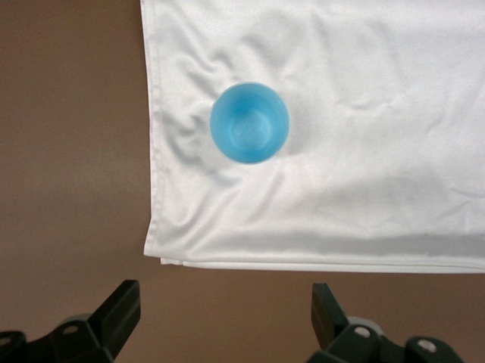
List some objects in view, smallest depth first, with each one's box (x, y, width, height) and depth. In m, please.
- blue plastic cup: [210, 83, 79, 80], 0.354 m
- white cloth: [142, 0, 343, 272], 0.357 m

